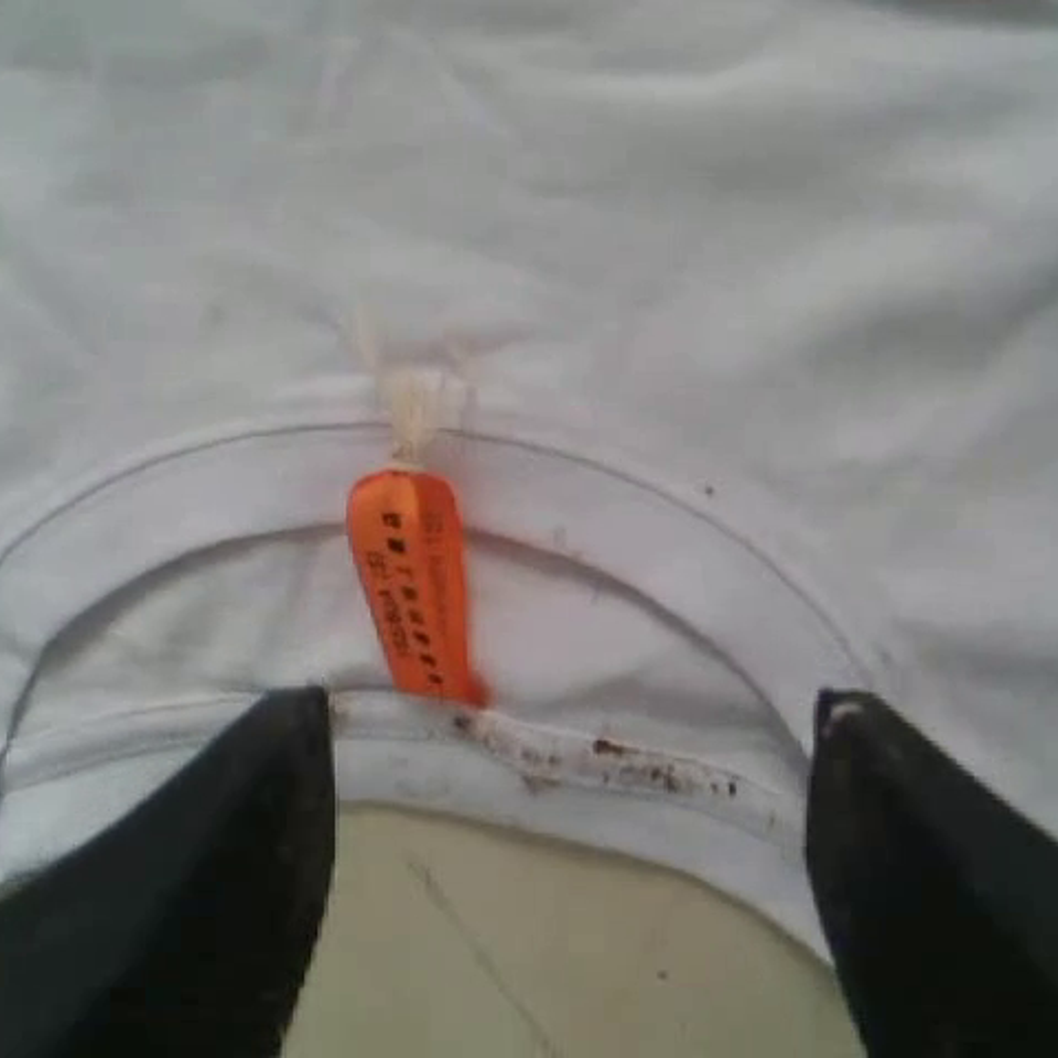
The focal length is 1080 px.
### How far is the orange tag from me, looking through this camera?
18.9 cm.

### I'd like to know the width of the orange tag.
1.9 cm.

